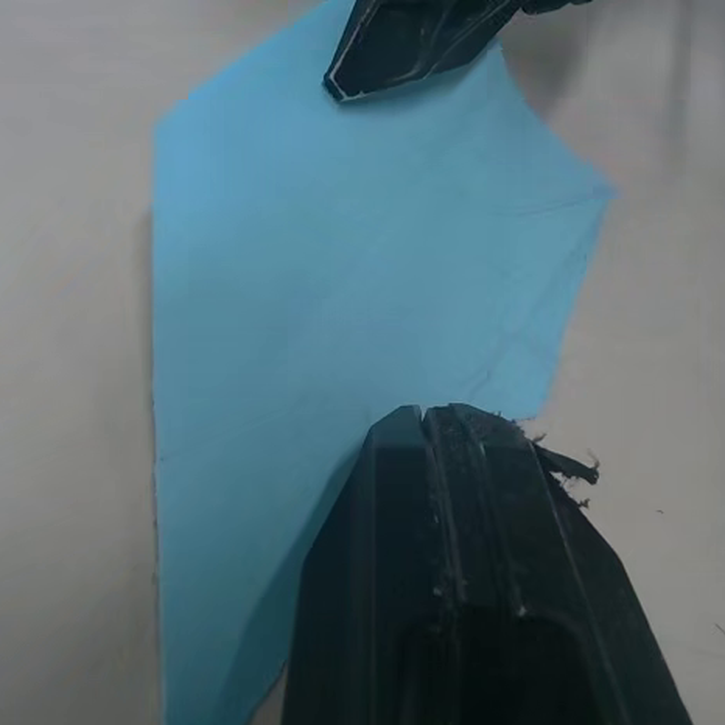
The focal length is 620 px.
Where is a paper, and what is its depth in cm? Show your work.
Location: (367, 257)
Endpoints: (154, 374), (552, 370)
Size in pixels = √((552 − 154)² + (374 − 370)²) = 398 px
Actual size ≈ 6.8 cm
Distance from the camera = focal length × actual size ÷ size in pixels = 620 × 6.8 ÷ 398 = 10.6 cm
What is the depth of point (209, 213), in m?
0.11
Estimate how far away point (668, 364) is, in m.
0.12
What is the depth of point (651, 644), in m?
0.06
